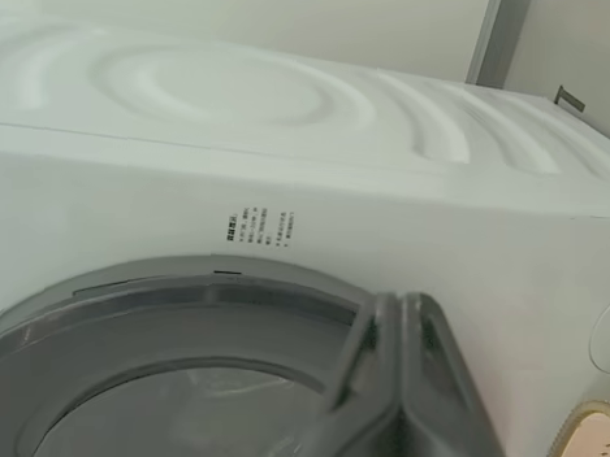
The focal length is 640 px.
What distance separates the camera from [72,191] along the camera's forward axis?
42.2cm

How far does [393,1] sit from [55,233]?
69.0 centimetres

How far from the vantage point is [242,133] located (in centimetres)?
49.0

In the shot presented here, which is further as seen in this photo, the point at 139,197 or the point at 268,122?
the point at 268,122

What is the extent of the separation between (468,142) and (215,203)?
9.84 inches

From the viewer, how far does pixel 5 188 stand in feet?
1.355

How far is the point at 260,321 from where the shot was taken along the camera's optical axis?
0.445 m

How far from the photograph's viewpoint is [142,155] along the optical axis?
437 millimetres

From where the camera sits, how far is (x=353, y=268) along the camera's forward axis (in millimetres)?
475

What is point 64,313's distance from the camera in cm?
41.9

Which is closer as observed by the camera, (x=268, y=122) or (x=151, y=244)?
(x=151, y=244)

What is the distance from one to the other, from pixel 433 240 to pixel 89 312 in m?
0.240

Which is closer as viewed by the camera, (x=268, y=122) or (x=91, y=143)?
(x=91, y=143)

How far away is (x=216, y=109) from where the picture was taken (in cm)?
52.9

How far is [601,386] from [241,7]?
2.338 ft

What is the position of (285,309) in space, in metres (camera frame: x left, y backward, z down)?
(0.015, -0.438, 0.055)

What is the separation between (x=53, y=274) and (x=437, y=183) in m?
0.269

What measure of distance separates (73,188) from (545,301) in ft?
1.148

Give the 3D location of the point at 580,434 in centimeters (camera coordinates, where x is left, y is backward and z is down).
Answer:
(-24.4, -53.6, 18.3)

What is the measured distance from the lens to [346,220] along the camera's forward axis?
45.9cm

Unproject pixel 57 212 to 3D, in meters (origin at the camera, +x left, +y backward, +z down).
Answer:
(0.155, -0.425, -0.009)
